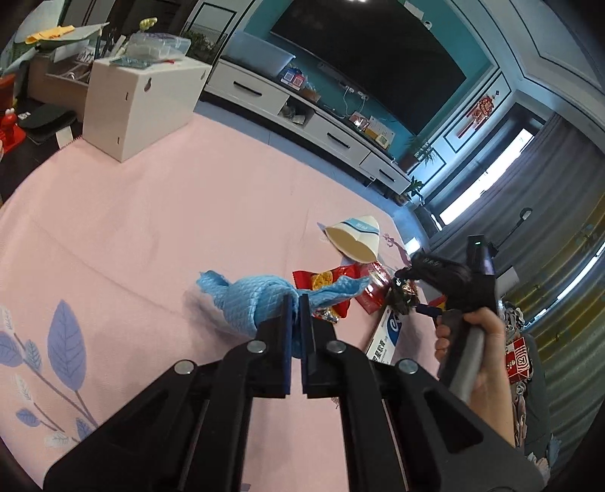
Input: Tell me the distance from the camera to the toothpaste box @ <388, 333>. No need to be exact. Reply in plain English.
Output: The camera is 10 in from the toothpaste box @ <388, 333>.
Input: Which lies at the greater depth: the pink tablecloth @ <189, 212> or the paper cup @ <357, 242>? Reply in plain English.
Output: Looks like the paper cup.
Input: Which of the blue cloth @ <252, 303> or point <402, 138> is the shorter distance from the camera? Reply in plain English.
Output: Closer: the blue cloth @ <252, 303>
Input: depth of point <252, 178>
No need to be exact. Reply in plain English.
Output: Around 14 in.
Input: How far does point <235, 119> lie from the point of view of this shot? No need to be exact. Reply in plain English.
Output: It's 58 in away.
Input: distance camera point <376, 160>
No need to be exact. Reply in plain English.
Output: I'd estimate 74 in.
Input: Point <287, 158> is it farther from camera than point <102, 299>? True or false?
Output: True.
